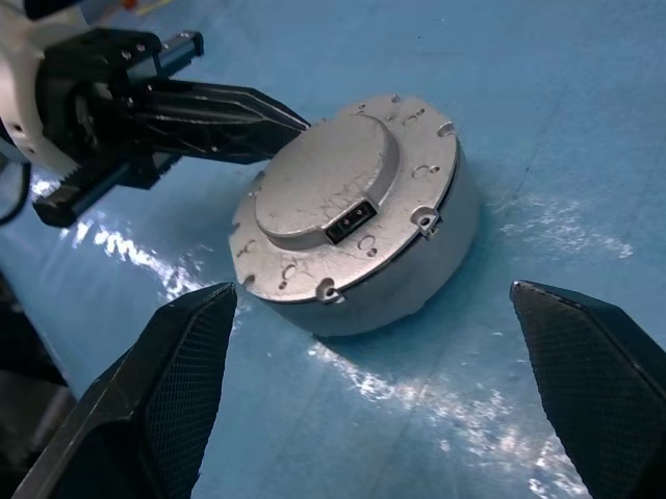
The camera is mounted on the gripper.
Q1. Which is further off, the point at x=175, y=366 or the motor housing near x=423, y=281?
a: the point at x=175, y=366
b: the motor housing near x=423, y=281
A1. b

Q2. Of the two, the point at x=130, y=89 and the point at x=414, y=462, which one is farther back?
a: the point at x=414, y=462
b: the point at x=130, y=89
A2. b

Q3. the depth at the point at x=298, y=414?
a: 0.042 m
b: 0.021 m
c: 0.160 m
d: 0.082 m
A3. c

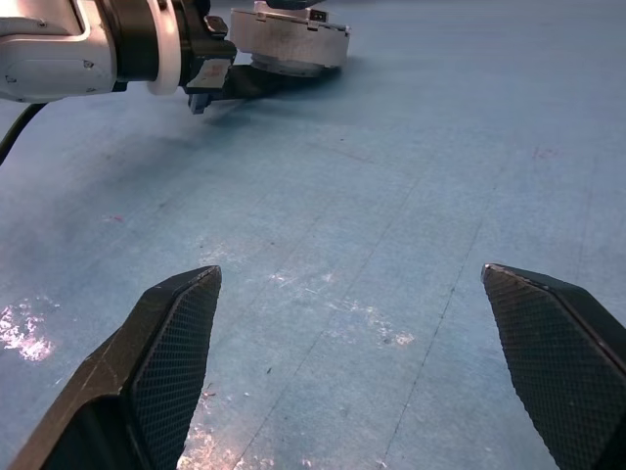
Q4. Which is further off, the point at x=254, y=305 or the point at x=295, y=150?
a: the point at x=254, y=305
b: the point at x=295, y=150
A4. b

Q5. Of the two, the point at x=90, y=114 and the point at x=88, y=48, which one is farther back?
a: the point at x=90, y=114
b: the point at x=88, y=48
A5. a

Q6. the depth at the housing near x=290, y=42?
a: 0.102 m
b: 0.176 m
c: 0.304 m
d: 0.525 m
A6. c

